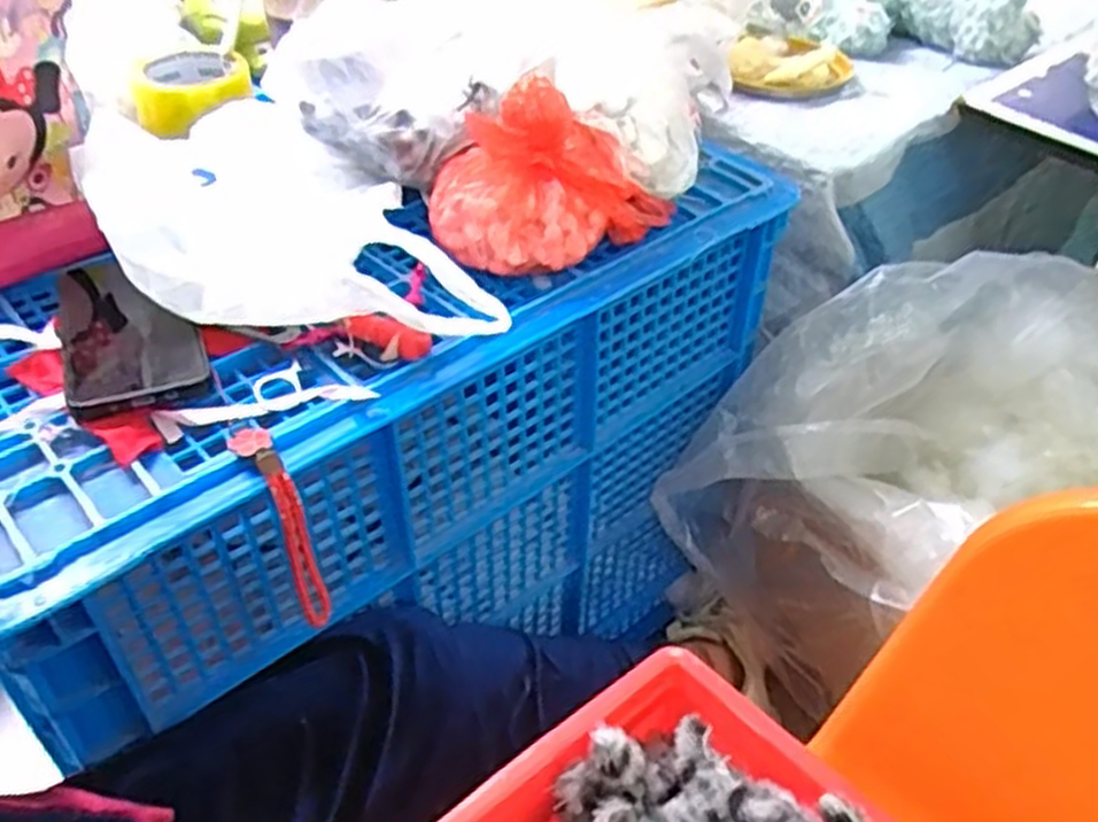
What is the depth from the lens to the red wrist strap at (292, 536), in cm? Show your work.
Opposite edges: (244, 427), (330, 617)
Real size across the view ≈ 12.4 cm
Size in pixels = √((330 − 244)² + (617 − 427)²) = 209 px
Focal length ≈ 920 px
Distance from the camera = focal length × real size / size in pixels = 920 × 12.4 / 209 = 54.6 cm
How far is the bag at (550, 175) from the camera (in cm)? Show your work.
Opposite edges: (507, 90), (639, 240)
Real size across the view ≈ 14.1 cm
Size in pixels = √((639 − 507)² + (240 − 90)²) = 200 px
Distance from the camera = focal length × real size / size in pixels = 920 × 14.1 / 200 = 64.9 cm
